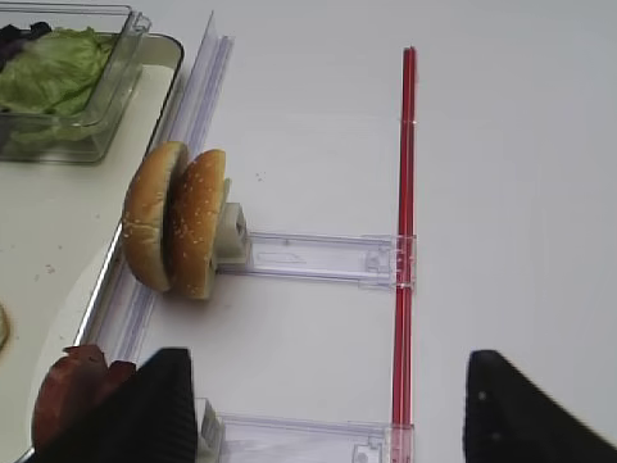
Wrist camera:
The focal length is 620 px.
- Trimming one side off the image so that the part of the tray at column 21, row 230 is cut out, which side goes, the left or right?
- Left
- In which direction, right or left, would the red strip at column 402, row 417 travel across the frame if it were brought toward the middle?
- Left
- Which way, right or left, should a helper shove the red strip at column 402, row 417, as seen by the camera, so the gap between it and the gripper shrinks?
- Left
